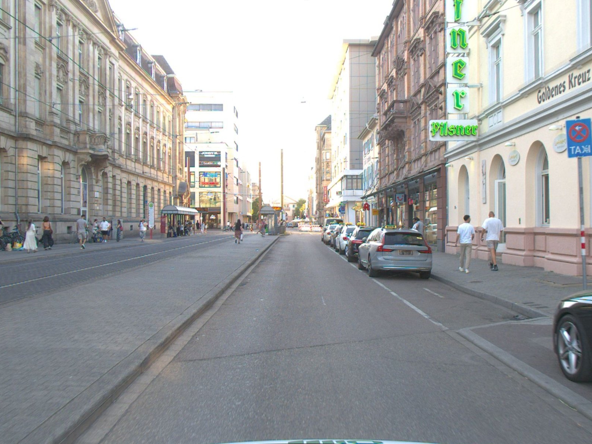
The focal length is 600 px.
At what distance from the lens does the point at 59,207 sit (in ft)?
132

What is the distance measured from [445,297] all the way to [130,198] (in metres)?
52.6

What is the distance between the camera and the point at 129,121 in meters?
61.0

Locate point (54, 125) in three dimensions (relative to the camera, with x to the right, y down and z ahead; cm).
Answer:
(-1595, -608, 3965)

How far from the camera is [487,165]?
75.4 feet

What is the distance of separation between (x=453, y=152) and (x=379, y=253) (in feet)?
36.8

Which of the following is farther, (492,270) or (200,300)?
(492,270)

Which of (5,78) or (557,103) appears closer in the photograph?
(557,103)

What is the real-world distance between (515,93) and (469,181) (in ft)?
23.7

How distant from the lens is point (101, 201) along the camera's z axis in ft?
161

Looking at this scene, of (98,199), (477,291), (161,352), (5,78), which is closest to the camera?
(161,352)

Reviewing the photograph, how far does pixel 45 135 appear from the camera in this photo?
39.4 meters

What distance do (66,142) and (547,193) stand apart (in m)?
33.7

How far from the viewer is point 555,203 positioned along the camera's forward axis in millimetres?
17044

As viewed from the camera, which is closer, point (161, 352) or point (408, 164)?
point (161, 352)

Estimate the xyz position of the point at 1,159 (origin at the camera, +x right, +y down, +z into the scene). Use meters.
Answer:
(-17.23, -3.50, 35.14)

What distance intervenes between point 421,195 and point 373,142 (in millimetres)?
22415

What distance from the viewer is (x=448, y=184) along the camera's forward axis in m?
28.4

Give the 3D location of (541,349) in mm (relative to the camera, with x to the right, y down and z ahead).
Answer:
(3043, 1502, 7364)

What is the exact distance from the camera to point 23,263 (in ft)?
73.8

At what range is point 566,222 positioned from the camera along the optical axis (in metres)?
16.4

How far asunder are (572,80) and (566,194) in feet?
9.59

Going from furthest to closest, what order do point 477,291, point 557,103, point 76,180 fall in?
point 76,180 > point 557,103 > point 477,291
